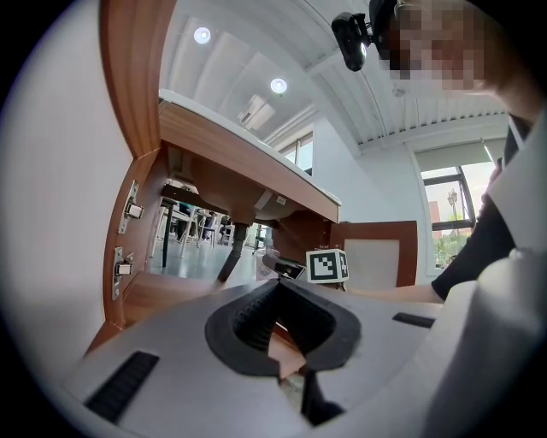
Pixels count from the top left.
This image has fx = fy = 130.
distance from camera to pixel (361, 143)? Close to 7.5ft.
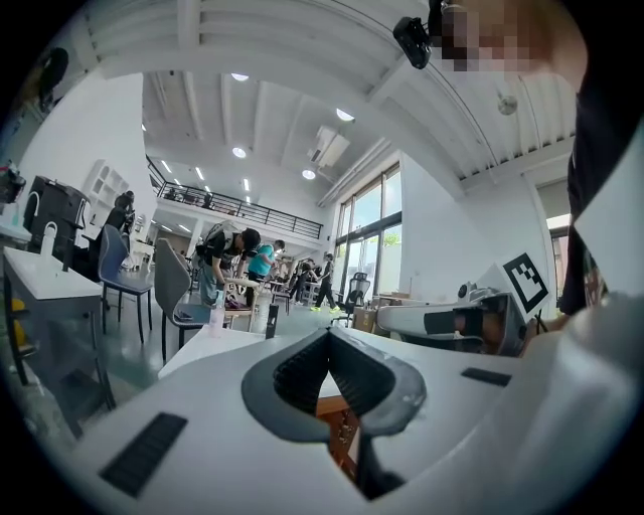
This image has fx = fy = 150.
distance from camera to pixel (360, 140)? Close to 13.3ft.
